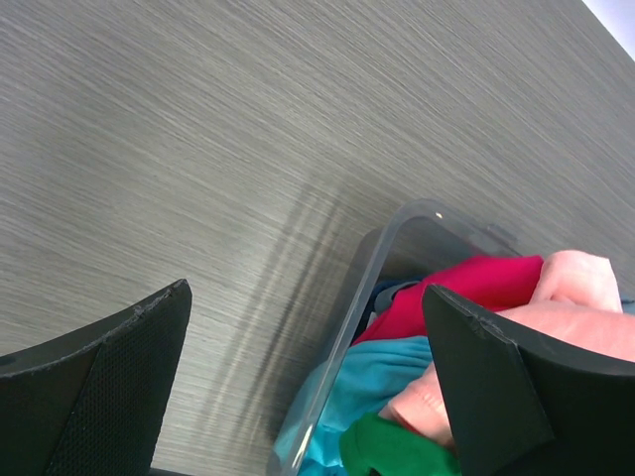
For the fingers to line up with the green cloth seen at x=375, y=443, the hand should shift 4 cm to the right.
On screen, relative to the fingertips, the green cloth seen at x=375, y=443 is lower.
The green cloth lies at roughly 26 cm from the camera.
